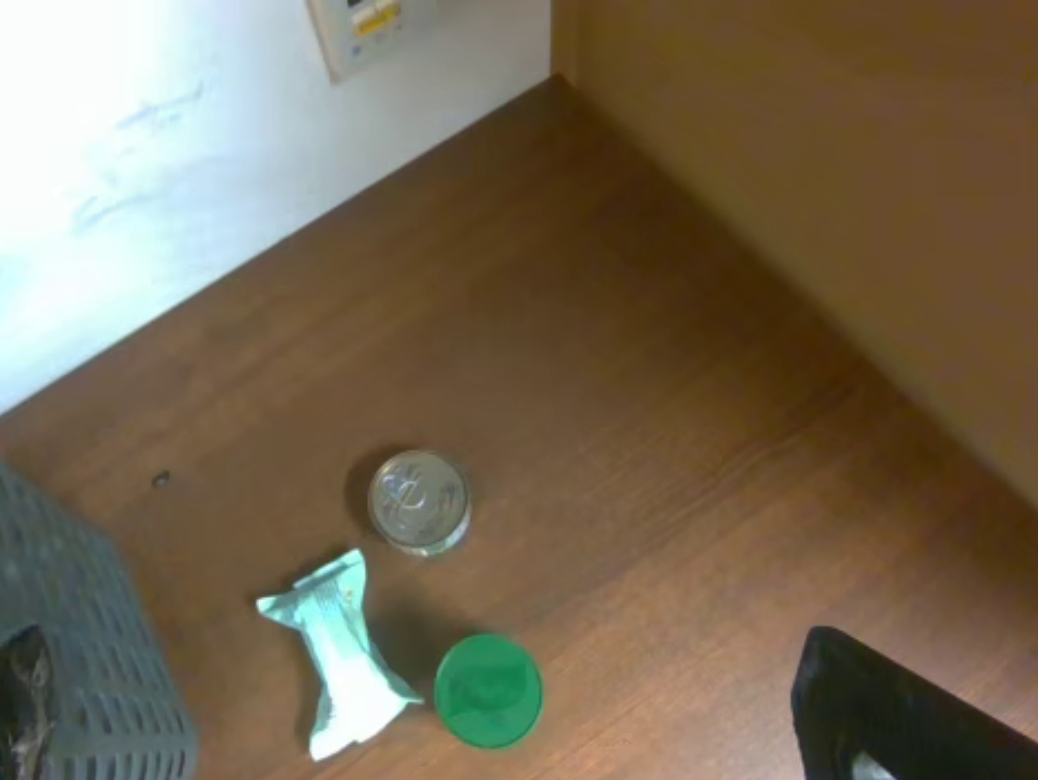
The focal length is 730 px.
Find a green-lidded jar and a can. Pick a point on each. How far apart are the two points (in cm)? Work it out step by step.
Green-lidded jar: pixel (488, 676), depth ≈ 43.6 cm
Can: pixel (419, 491), depth ≈ 54.1 cm
Offset across the image ≈ 10.8 cm
Depth offset = 54.1 - 43.6 = 10.5 cm
Distance = √(offset across the image² + depth offset²) = √(10.8² + 10.5²) = 15.1 cm
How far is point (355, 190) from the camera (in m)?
0.694
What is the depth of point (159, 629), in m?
0.552
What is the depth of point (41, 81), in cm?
44.8
